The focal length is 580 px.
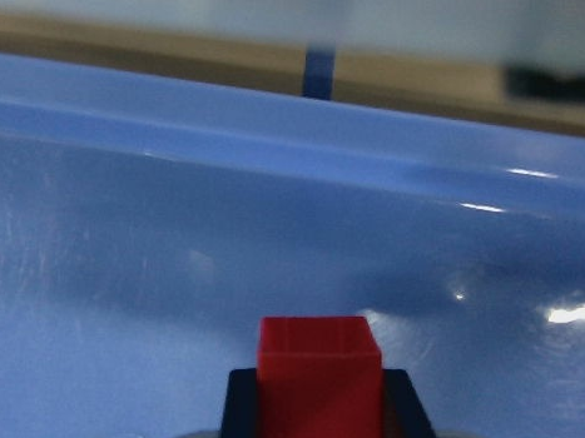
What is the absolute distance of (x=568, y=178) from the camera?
0.619ft

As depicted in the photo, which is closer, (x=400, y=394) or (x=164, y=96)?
(x=400, y=394)

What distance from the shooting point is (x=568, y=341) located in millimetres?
209

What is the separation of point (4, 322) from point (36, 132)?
0.229ft

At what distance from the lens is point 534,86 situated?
0.644 feet

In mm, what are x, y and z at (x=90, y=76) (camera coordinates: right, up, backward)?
(-63, 45, -179)

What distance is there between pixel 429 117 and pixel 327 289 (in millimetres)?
69

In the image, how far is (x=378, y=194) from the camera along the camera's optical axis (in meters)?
0.20

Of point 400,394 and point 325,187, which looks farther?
point 325,187

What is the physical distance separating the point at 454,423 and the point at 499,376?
2.4cm

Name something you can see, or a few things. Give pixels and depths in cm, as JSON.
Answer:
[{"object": "red block", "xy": [318, 398], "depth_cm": 15.0}]

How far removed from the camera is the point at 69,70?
17.8 centimetres

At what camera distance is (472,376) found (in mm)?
211

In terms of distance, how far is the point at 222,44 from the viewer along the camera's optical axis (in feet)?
0.64

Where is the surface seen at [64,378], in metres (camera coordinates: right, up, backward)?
(-0.083, -0.058, -0.211)

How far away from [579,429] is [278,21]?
17.9 centimetres

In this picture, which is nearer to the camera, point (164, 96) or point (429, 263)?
point (164, 96)

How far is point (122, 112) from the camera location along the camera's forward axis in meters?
0.18
